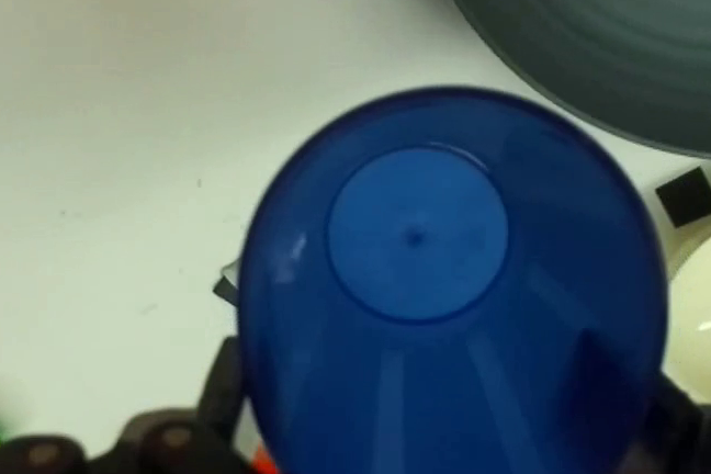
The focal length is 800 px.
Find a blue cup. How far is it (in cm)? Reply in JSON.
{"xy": [372, 281], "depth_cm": 16.4}
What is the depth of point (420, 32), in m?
0.30
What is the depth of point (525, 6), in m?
0.28
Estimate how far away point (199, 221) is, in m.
0.34
